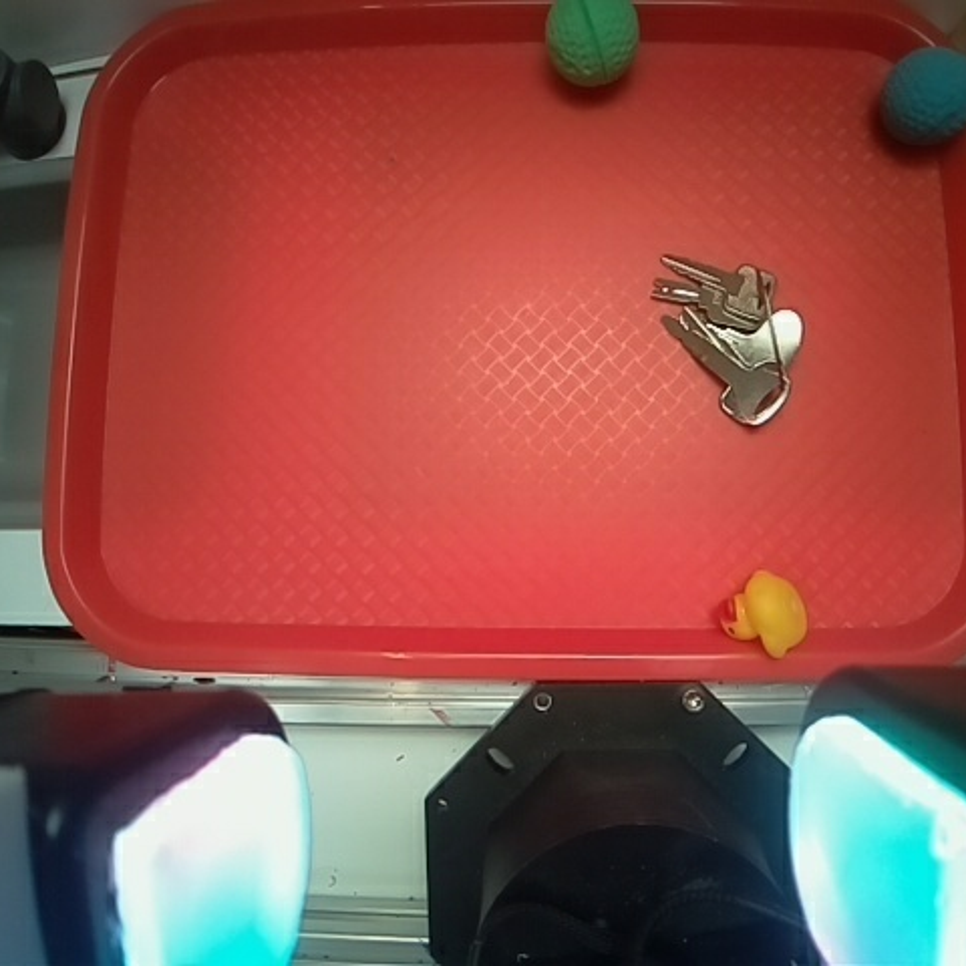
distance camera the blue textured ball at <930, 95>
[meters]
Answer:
0.249 meters
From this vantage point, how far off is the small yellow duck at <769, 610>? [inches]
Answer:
9.8 inches
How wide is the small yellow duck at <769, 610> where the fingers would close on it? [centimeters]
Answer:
3.0 centimeters
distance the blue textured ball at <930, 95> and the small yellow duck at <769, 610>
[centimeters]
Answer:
21.6 centimeters
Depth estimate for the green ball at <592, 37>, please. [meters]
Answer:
0.261 meters
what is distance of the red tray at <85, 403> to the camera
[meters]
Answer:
0.269 meters
